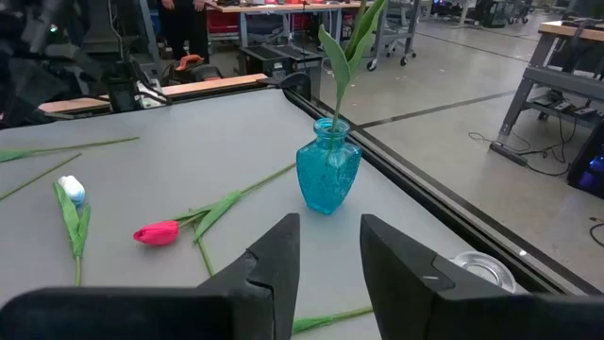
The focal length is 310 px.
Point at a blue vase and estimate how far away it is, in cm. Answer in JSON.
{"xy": [327, 159], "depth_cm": 38.0}
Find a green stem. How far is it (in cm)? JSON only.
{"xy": [5, 195], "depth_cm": 43.9}
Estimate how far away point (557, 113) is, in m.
2.183
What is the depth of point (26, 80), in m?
0.387
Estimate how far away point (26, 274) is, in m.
0.335
